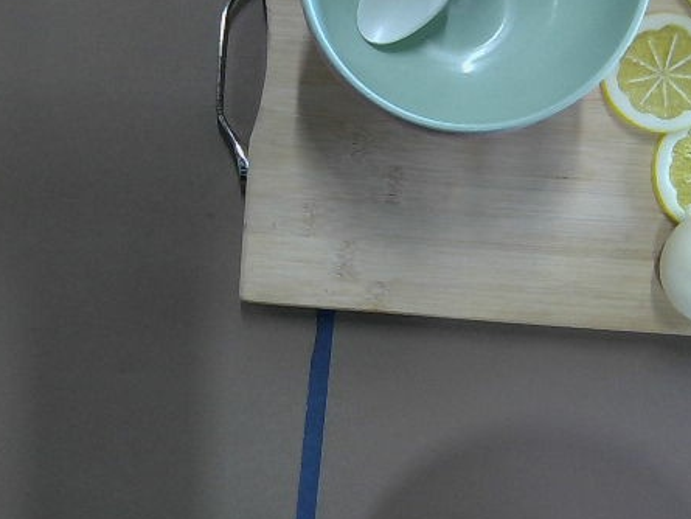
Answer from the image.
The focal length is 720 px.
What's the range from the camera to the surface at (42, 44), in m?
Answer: 0.349 m
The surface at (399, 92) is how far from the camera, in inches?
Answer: 11.9 in
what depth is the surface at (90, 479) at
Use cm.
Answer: 36.2 cm
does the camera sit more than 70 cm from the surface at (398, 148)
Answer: Nope
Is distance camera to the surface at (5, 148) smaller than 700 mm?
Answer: Yep
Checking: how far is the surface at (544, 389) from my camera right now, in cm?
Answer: 36.7 cm
